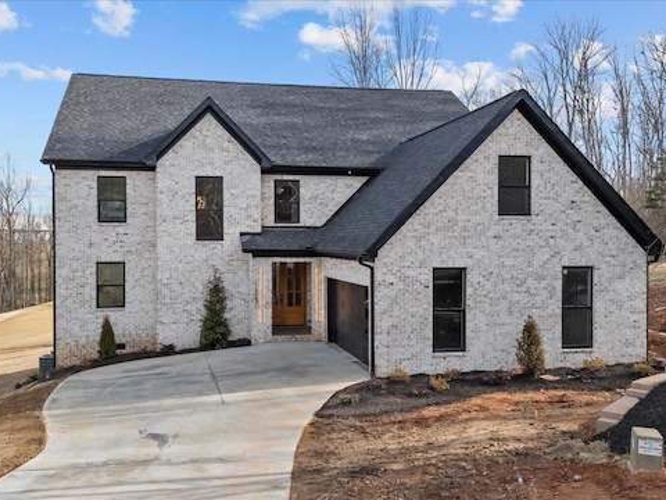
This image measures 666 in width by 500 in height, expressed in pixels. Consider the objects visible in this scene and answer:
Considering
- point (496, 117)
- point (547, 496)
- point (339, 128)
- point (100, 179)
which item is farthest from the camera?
point (339, 128)

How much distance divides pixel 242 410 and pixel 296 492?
3855mm

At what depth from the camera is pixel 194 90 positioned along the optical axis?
21.0 meters

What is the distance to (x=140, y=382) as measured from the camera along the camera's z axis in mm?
13222

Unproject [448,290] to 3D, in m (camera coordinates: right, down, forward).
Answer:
(2.67, 0.95, 13.55)

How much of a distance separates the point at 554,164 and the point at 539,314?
3.59 m

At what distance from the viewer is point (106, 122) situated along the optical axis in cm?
1812

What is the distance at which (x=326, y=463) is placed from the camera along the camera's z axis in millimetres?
8108

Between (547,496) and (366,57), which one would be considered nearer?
(547,496)

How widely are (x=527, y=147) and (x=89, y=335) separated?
1311cm

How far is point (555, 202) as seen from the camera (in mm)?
14168

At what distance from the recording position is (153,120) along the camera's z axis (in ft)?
61.7

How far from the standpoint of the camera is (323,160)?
1840 centimetres

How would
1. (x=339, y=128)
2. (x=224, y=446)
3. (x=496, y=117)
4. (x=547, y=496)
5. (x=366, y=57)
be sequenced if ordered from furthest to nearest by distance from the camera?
(x=366, y=57)
(x=339, y=128)
(x=496, y=117)
(x=224, y=446)
(x=547, y=496)

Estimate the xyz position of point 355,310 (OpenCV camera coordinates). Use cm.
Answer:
(58, 157, 1507)

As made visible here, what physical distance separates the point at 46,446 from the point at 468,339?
9019 millimetres

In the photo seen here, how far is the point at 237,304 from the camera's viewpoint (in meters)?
17.5

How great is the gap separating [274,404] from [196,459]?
2.94 metres

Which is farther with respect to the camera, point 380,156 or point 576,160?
point 380,156

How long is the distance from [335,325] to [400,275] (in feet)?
14.5

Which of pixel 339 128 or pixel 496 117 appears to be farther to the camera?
pixel 339 128

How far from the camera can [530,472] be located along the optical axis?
730cm

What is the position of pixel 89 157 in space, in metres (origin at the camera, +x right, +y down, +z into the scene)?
(-7.10, -2.69, 16.30)
